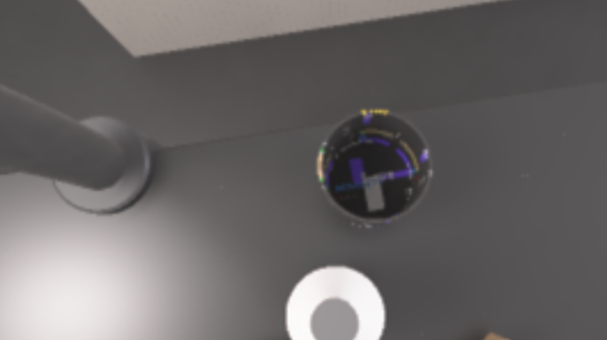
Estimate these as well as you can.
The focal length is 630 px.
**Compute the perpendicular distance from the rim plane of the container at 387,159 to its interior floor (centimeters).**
~9.9 centimeters

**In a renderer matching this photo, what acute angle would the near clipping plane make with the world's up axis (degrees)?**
~81 deg

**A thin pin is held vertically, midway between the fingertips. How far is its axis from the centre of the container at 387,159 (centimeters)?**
~11.4 centimeters

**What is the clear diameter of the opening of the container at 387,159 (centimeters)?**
~8.3 centimeters

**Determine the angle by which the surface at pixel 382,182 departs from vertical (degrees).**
~90 deg

